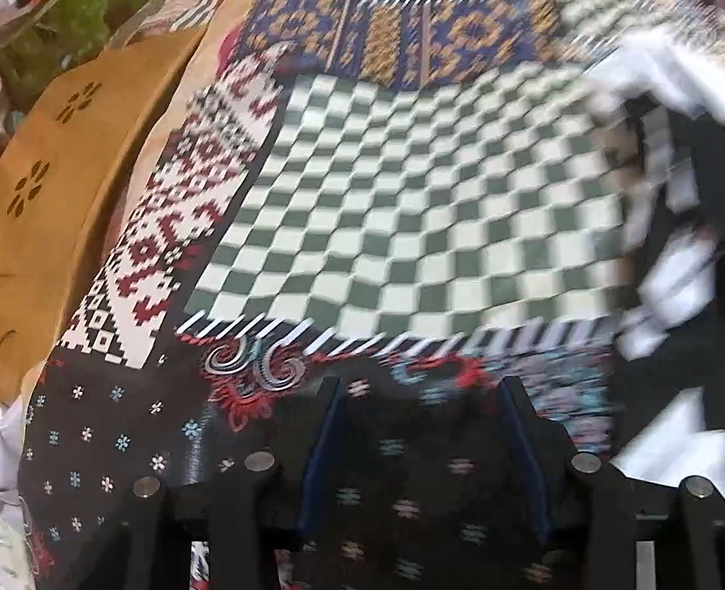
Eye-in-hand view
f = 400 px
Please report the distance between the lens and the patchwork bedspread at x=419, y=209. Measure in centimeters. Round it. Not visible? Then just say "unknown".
19
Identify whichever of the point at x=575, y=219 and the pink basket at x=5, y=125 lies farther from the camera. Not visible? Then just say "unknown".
unknown
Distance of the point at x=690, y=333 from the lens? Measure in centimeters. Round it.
9
